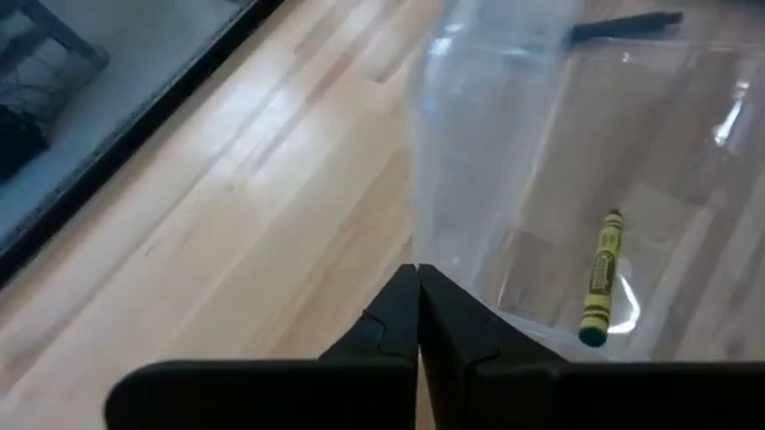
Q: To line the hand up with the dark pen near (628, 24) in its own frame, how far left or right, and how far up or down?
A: Right by 14.6 cm and up by 8.9 cm.
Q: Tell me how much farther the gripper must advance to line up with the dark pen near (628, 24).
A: 18.0 cm.
